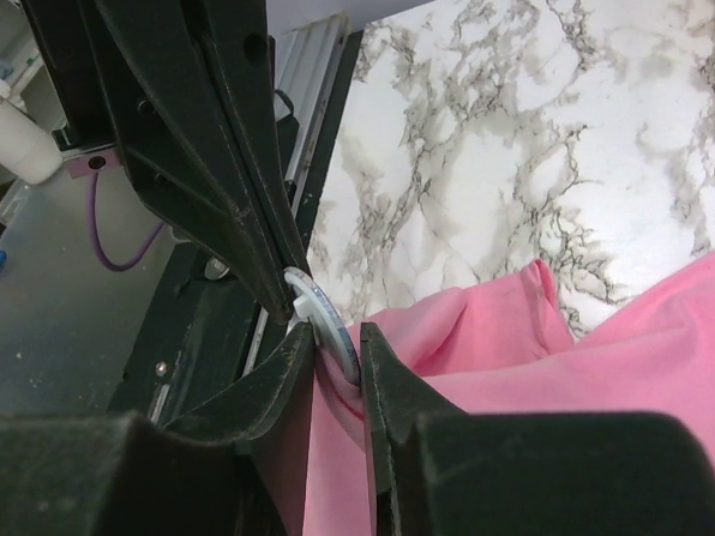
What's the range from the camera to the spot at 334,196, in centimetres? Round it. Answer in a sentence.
Judging by eye, the spot at 334,196 is 42 cm from the camera.
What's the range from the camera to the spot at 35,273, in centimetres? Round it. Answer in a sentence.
Judging by eye, the spot at 35,273 is 57 cm from the camera.
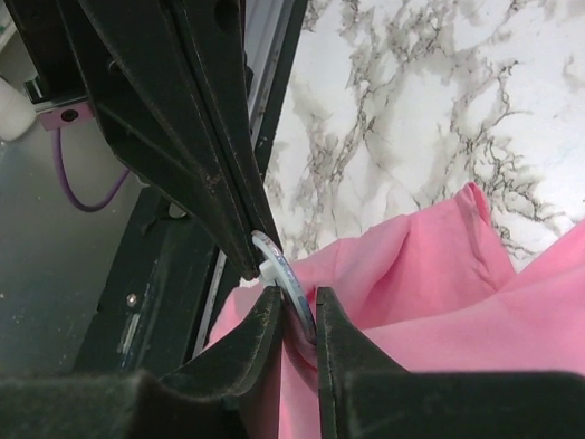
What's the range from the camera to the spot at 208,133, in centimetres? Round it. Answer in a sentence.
Judging by eye, the spot at 208,133 is 13 cm from the camera.
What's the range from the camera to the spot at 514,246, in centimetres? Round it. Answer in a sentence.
Judging by eye, the spot at 514,246 is 26 cm from the camera.
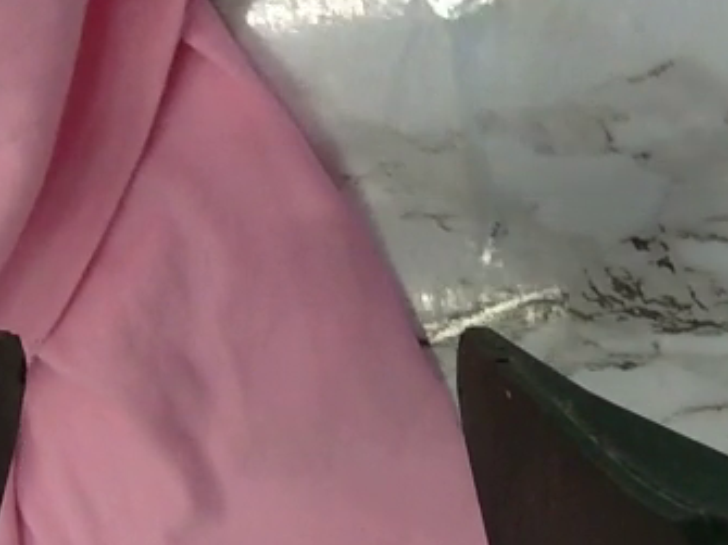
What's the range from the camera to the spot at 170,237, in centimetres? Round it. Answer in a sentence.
Judging by eye, the spot at 170,237 is 21 cm from the camera.
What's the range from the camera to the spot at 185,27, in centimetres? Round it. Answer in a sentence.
Judging by eye, the spot at 185,27 is 18 cm from the camera.
